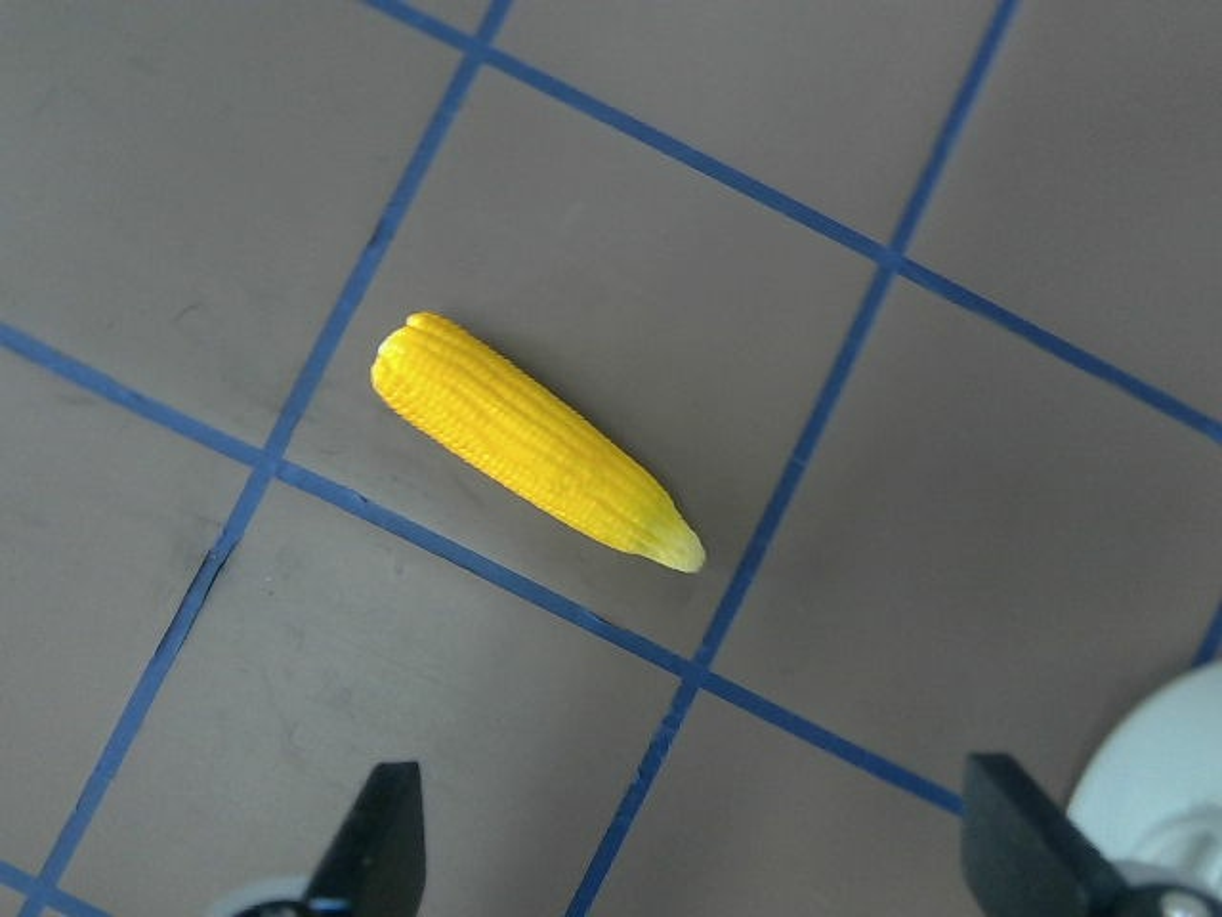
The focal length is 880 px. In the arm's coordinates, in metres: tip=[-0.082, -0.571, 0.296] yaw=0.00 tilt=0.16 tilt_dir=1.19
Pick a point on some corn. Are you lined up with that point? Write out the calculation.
Corn: pixel (440, 377)
Where the gripper would land: (607, 598)
Gap right in the image ≈ -0.078 m
Gap up in the image ≈ 0.108 m
Image right, in the arm's axes = (cos(yaw), sin(yaw)) = (cos(0.00), sin(0.00)) = (1.000, 0.000)
Image up, in the arm's axes = (-sin(yaw), cos(yaw)) = (0.000, 1.000)
Move = gap right * image right + gap up * image up = -0.078 * (1.000, 0.000) + 0.108 * (0.000, 1.000) = (-0.078, 0.108) m
Goal = tip + move = (-0.082, -0.571) + (-0.078, 0.108) = (-0.160, -0.463) m
Length of the move = sqrt((-0.078)^2 + 0.108^2) = 0.133 m
Lined up (within 0.02 m)? 0.133 >= 0.02, so no
